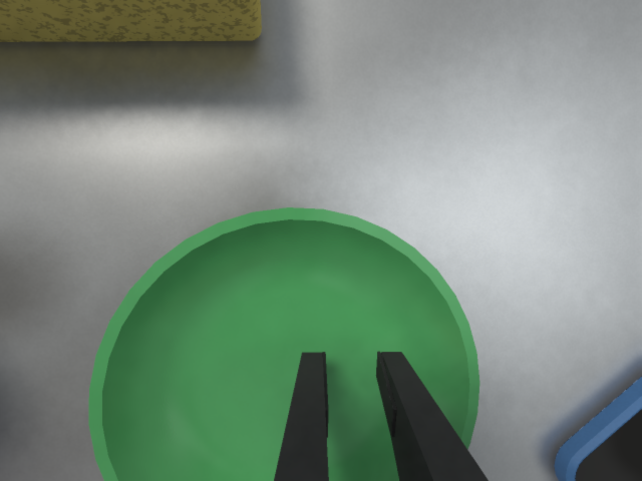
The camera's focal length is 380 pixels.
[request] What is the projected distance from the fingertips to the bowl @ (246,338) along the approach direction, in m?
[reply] Estimated 0.009 m.
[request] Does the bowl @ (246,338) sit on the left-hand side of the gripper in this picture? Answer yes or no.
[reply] Yes.
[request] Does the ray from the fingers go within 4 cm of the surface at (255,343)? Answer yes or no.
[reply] Yes.
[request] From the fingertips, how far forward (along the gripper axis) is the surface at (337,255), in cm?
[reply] Approximately 1.3 cm.
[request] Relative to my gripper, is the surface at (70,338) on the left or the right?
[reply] Left, as far as I can tell.
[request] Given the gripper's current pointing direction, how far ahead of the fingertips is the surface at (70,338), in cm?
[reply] Around 0.8 cm forward.
